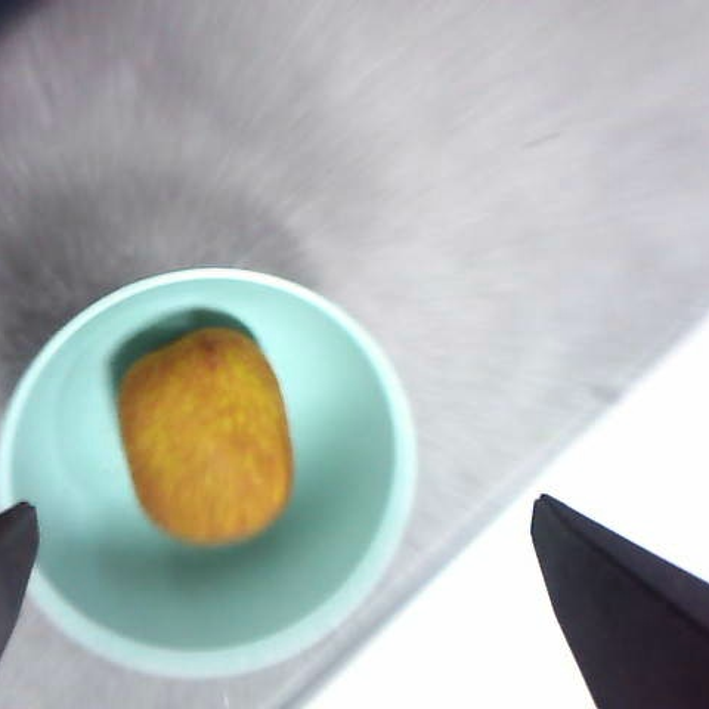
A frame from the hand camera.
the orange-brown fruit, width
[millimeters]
Close to 52 mm.
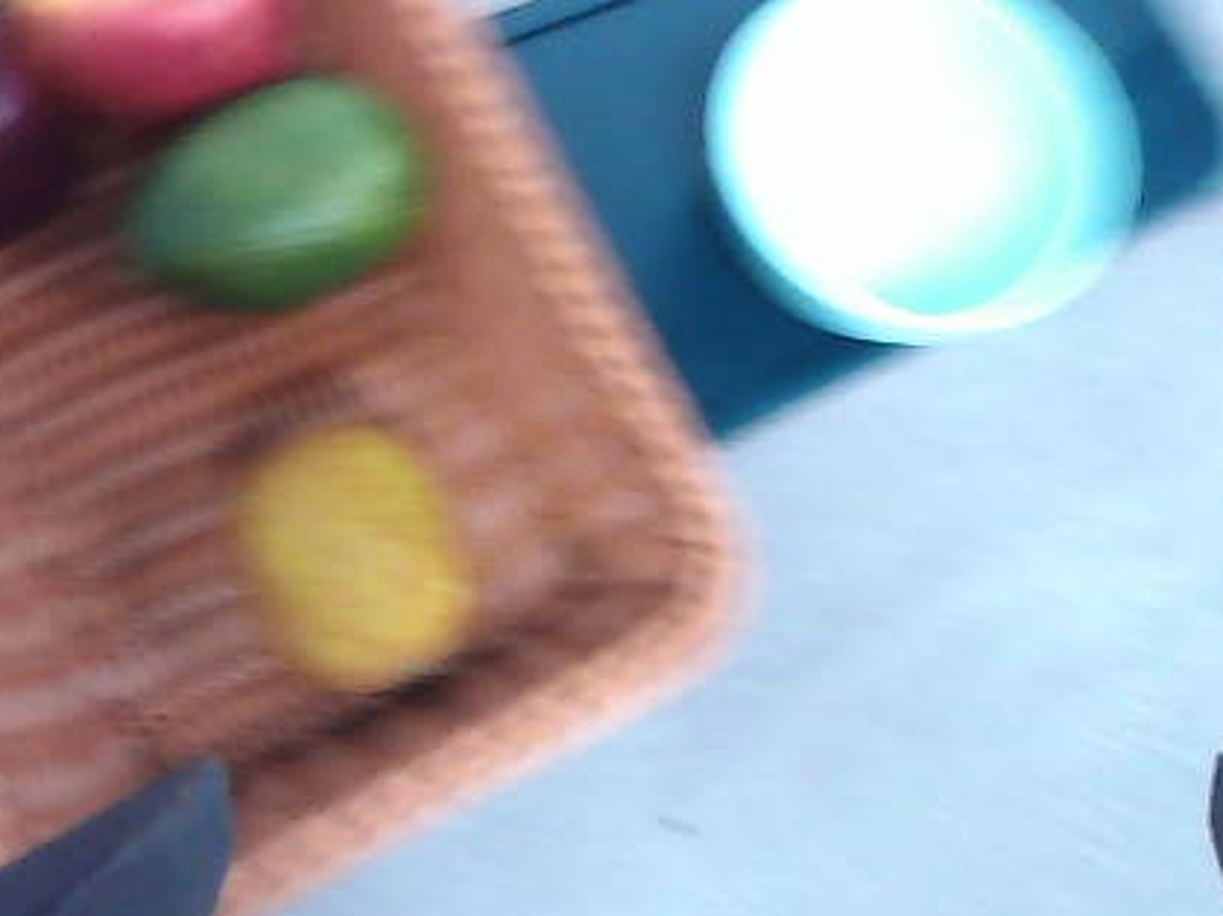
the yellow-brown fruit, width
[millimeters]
Close to 52 mm.
